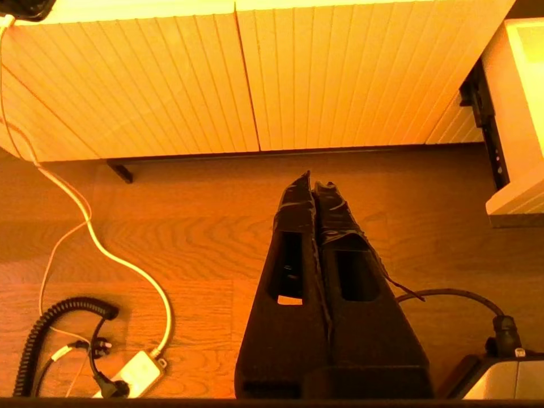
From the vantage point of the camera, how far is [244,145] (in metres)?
0.690

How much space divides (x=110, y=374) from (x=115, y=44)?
604 mm

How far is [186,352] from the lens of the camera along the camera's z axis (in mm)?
719

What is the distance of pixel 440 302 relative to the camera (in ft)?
2.351

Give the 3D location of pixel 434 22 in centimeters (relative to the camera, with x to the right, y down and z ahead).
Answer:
(19.3, -21.6, 43.4)

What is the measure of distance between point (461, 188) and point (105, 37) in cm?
72.6

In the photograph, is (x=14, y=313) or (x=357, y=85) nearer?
(x=357, y=85)

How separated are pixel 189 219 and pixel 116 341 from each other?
0.289 meters

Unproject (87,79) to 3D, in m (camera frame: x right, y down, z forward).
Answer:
(-0.259, -0.174, 0.518)

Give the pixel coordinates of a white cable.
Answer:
(83,226)

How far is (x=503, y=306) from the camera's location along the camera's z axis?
711 millimetres

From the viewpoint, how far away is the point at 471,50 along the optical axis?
0.477 metres

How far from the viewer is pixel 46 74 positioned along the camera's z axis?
0.504 m

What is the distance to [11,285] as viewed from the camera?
2.611 feet

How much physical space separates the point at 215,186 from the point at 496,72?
22.64 inches

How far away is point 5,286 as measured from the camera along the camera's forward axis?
79.6 centimetres

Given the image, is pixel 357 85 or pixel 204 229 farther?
pixel 204 229

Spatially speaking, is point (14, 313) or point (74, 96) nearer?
point (74, 96)
